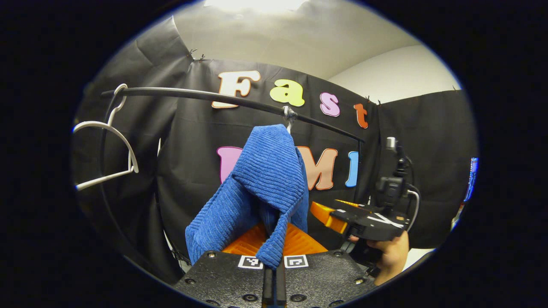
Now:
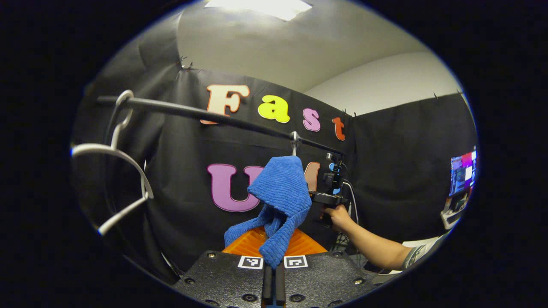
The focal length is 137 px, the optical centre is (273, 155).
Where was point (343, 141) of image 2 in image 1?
[366, 129]
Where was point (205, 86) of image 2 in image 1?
[217, 74]
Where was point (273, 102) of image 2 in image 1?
[286, 85]
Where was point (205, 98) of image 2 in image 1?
[216, 85]
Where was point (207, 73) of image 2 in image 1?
[219, 62]
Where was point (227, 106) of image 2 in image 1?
[237, 91]
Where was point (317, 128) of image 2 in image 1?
[335, 113]
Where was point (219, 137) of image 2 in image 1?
[230, 120]
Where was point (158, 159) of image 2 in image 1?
[170, 142]
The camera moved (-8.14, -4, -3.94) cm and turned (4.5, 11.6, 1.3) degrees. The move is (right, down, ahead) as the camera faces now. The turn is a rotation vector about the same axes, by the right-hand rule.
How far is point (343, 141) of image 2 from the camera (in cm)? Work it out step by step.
Match in image 1: (366, 129)
Lens distortion: too large to triangulate
Depth ≈ 114.3 cm
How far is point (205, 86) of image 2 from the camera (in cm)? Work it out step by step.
Match in image 1: (217, 74)
Lens distortion: too large to triangulate
Depth ≈ 66.5 cm
